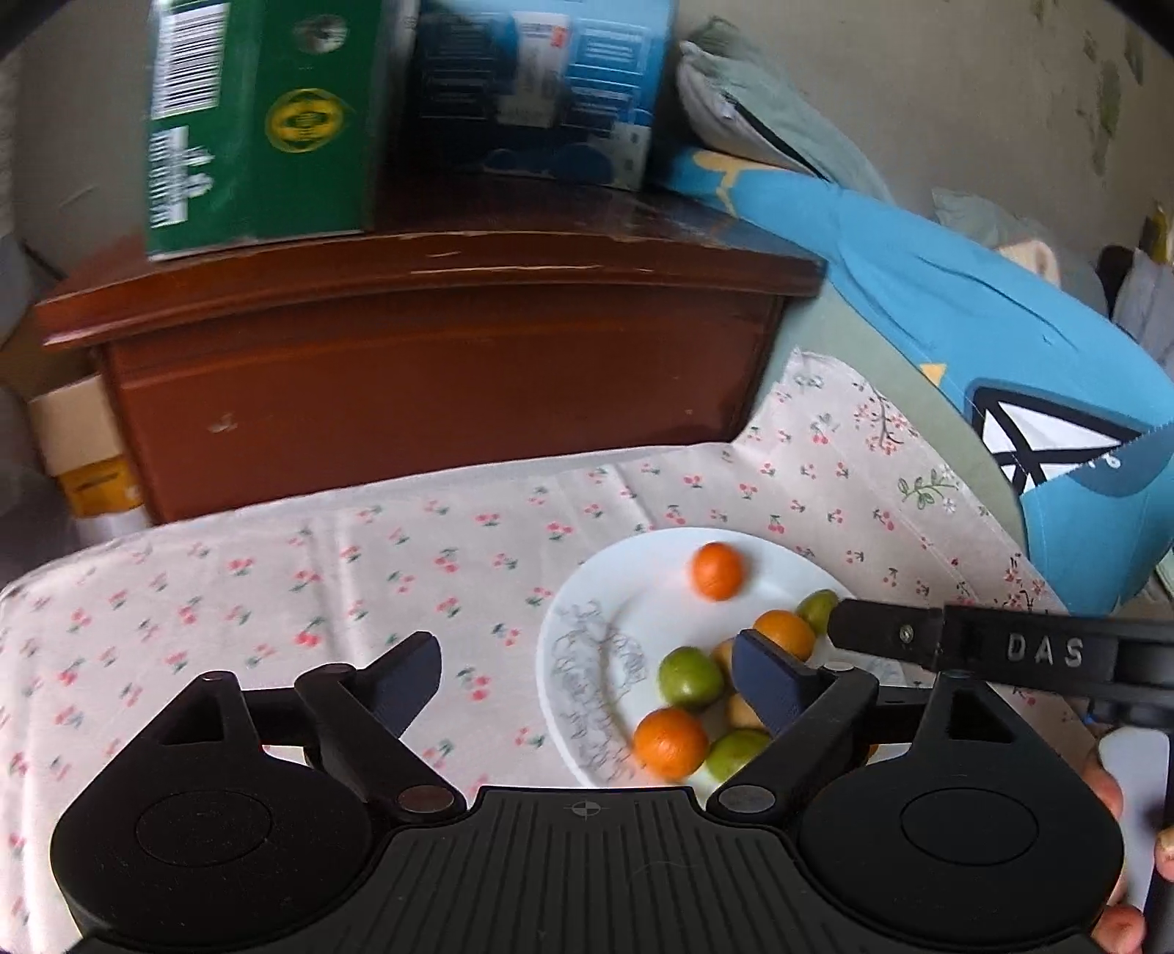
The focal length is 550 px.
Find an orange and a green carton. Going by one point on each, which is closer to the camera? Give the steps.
Orange: at (717, 571), depth: about 29.8 cm
Green carton: at (265, 125), depth: about 16.2 cm
Depths: 16.2 < 29.8
Closer: green carton
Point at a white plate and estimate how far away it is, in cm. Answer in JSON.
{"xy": [624, 588], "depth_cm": 29.7}
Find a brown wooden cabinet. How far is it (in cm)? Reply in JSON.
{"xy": [441, 368], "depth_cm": 29.5}
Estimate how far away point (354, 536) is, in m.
0.30
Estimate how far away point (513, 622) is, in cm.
27.9
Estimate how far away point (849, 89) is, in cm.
62.9
